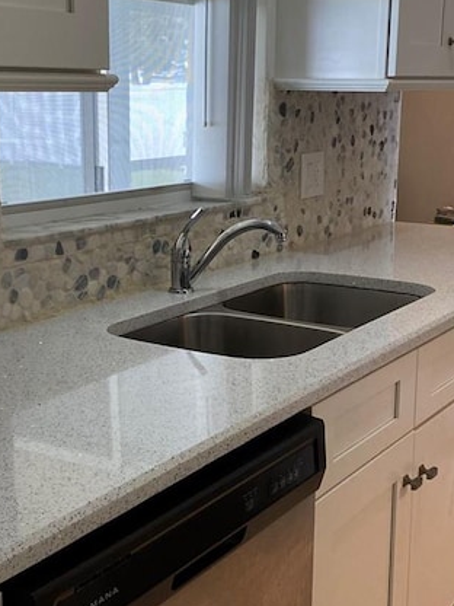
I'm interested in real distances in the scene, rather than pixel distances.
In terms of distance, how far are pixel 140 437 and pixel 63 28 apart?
2.02 ft

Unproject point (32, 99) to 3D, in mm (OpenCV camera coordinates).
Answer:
(-406, -424, 2027)

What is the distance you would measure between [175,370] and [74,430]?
0.32 m

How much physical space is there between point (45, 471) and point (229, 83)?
1541 mm

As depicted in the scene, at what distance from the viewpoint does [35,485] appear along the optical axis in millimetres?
1132

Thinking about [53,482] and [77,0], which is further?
[77,0]

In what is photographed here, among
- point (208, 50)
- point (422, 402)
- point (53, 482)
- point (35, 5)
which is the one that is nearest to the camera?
point (53, 482)

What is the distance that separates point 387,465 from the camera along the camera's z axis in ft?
6.00

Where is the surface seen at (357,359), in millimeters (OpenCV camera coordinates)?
(220, 95, 1647)

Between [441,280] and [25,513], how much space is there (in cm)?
150

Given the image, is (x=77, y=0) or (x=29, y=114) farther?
(x=29, y=114)

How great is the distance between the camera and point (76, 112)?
85.2 inches

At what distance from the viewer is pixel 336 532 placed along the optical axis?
167 centimetres

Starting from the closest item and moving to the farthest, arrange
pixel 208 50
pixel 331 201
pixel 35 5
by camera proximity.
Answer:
pixel 35 5 < pixel 208 50 < pixel 331 201

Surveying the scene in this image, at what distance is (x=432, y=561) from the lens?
7.00 feet

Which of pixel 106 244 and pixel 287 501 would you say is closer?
pixel 287 501

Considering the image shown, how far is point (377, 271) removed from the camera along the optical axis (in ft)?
7.93

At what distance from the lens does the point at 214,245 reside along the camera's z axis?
2.07 meters

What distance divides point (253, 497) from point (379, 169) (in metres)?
2.05

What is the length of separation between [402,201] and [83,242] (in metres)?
4.98

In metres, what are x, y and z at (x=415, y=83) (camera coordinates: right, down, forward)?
(0.50, -0.58, 2.58)

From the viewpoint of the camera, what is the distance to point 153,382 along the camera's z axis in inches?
60.5

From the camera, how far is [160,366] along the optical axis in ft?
5.34
